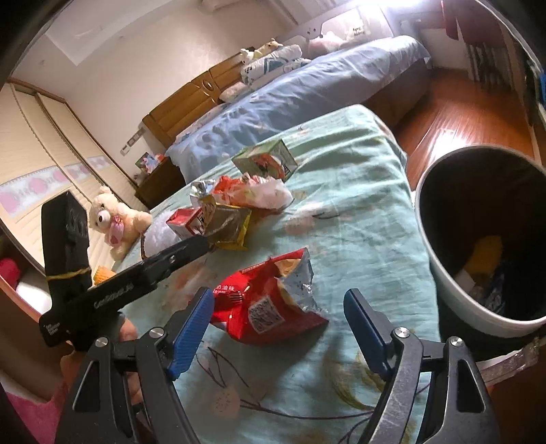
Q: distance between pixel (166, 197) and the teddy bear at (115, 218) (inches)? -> 71.4 inches
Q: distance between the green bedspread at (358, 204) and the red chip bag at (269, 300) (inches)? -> 4.5 inches
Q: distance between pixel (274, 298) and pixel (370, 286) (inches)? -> 2.5 inches
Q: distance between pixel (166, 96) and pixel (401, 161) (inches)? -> 106.0 inches
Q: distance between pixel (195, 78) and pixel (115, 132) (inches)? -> 45.5 inches
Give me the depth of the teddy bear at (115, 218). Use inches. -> 18.7 inches
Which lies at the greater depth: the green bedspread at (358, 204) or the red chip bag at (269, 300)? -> The green bedspread
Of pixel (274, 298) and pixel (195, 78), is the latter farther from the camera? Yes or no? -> Yes
